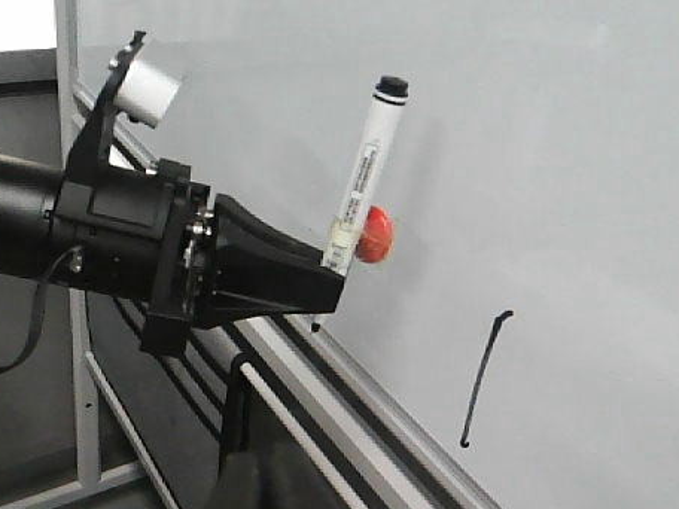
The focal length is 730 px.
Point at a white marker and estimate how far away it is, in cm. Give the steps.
Position in the image: (390, 94)
Opposite edges: (332, 269), (397, 77)
Apparent span = sqrt((397 - 332)^2 + (269 - 77)^2) = 203 px
Actual span ≈ 9.3 cm
Distance = focal length * actual span / apparent span = 730 * 9.3 / 203 = 33.4 cm
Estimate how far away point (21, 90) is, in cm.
91.1
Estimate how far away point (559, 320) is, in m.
0.33
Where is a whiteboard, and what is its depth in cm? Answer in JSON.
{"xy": [559, 186], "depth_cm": 31.7}
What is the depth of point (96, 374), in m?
1.06
